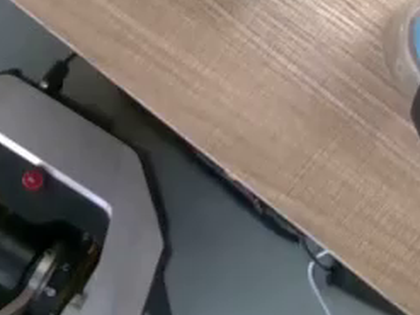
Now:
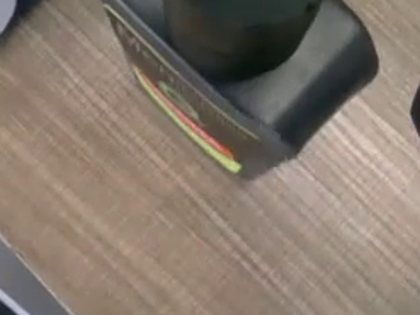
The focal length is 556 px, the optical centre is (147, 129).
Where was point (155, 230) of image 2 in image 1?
[184, 30]
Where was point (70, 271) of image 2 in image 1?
[128, 67]
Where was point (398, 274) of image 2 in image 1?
[360, 38]
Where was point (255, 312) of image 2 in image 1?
[261, 77]
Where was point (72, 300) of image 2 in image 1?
[132, 87]
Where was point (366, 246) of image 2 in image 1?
[336, 20]
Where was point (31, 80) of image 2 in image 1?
out of view
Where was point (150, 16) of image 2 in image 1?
out of view
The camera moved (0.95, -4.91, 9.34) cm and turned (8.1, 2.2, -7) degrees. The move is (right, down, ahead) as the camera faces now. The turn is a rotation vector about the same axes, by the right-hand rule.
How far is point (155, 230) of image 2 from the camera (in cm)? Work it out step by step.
Match in image 1: (184, 30)
Lens distortion: small
Without the rotation = (184, 30) rotated by (-8.1, -2.2, 7) degrees = (169, 113)
Parallax in y = 113 - 230 = -117 px
Pixels from centre = 113 - 129 = -16 px
Depth = (focal length * move down - pixels from centre * move ahead) / parallax = (556 * (-4.91) - (-16) * 9.34) / (-117) = (-2729.96 - (-149.44)) / (-117) = -2580.52 / (-117) = 22.1 cm
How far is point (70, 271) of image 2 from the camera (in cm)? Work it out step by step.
Match in image 1: (128, 67)
Lens distortion: small
Without the rotation = (128, 67) rotated by (-8.1, -2.2, 7) degrees = (110, 142)
Parallax in y = 142 - 271 = -129 px
Pixels from centre = 142 - 129 = 13 px
Depth = (focal length * move down - pixels from centre * move ahead) / parallax = (556 * (-4.91) - 13 * 9.34) / (-129) = (-2729.96 - 121.42) / (-129) = -2851.38 / (-129) = 22.1 cm
